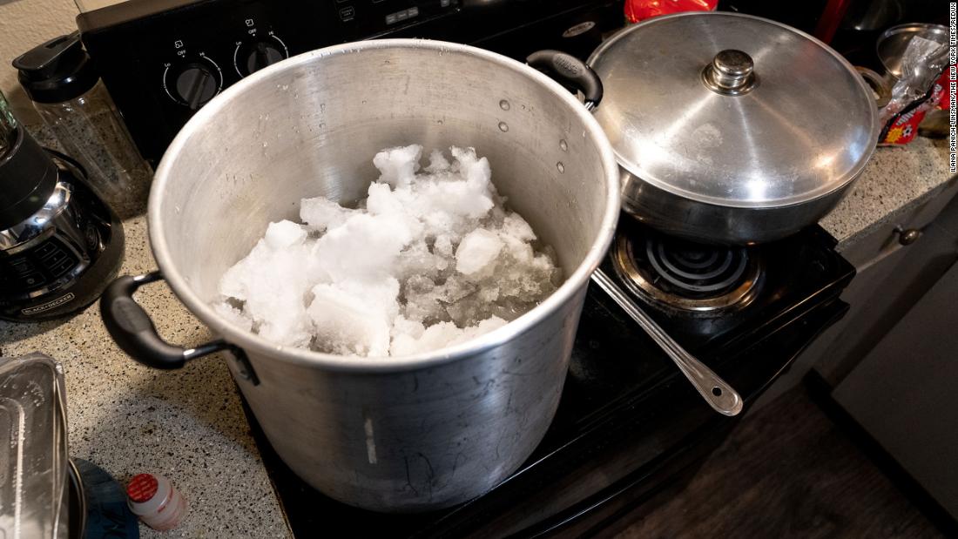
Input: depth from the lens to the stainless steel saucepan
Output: 80.2 cm
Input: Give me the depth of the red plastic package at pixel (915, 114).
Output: 99.9 cm
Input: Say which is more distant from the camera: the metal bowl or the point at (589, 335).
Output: the metal bowl
